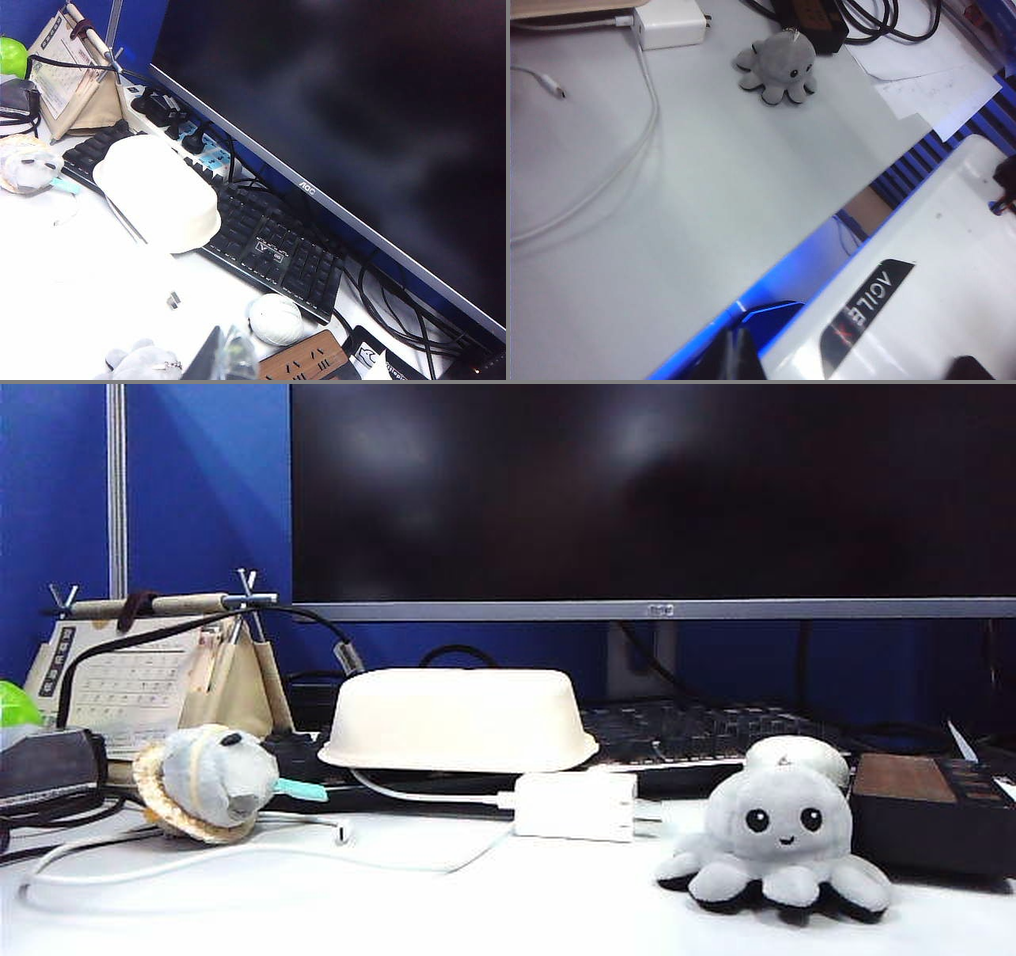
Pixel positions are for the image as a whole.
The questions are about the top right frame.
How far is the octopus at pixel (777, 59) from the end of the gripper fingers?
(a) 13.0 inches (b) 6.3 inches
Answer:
(a) 13.0 inches
